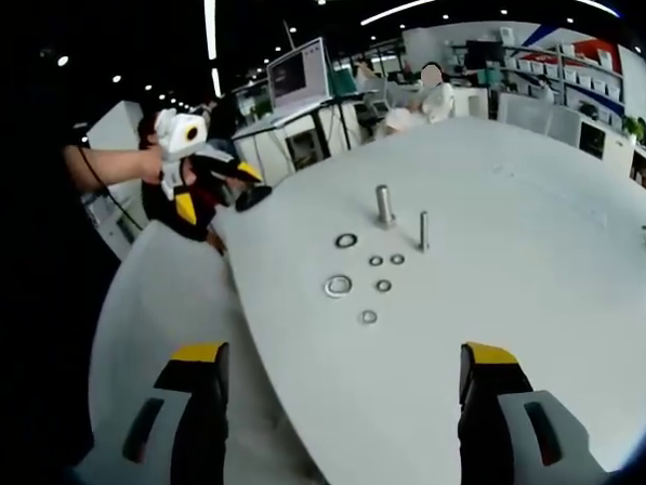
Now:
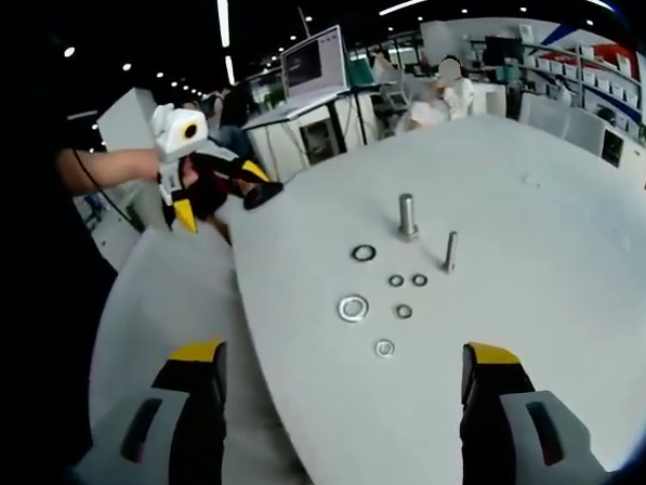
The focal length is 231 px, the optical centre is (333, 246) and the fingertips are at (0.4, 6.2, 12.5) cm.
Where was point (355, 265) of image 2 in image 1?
[339, 251]
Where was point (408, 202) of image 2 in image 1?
[384, 193]
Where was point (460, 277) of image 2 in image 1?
[435, 256]
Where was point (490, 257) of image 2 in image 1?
[463, 237]
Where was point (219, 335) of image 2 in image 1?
[219, 334]
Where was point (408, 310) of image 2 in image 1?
[387, 284]
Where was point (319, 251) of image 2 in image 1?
[307, 241]
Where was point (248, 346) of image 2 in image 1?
[247, 341]
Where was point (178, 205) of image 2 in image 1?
[179, 197]
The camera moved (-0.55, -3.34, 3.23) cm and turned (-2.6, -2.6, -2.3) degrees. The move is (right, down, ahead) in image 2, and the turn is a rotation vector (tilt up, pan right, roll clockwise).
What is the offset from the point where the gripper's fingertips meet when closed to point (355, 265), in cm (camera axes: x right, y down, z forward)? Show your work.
Same point in image 1: (339, 251)
Lens distortion: small
Corrected for the turn = (339, 251) rotated by (2.6, 2.6, 2.3) degrees = (350, 241)
Parallax in y = 241 − 265 = -24 px
Pixels from centre = 241 − 246 = -5 px
Depth = (focal length × move down − pixels from centre × move ahead) ÷ parallax = (231 × (-3.34) − (-5) × 3.23) ÷ (-24) = (-771.54 − (-16.15)) ÷ (-24) = -755.39 ÷ (-24) = 31.5 cm
Right of the camera = (x − centre x) × depth ÷ focal length = (355 − 333) × 31.5 ÷ 231 = 3.0 cm
Down from the camera = (y − centre y) × depth ÷ focal length = (265 − 246) × 31.5 ÷ 231 = 2.6 cm
Offset = (right, down, depth) − fingertips = (3.0, 2.6, 31.5) − (0.4, 6.2, 12.5) = (2.6, -3.6, 19.0) cm
Would closing now pinch that exact spot? no
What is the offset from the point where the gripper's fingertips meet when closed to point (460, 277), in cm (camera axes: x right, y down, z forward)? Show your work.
Same point in image 1: (435, 256)
Lens distortion: too large to triangulate
Estimated depth ≈ 24.8 cm
Right of the camera ≈ 15.4 cm
Down from the camera ≈ 3.8 cm
Offset = (right, down, depth) − fingertips = (15.4, 3.8, 24.8) − (0.4, 6.2, 12.5) = (15.0, -2.4, 12.3) cm
Would closing now pinch that exact spot? no
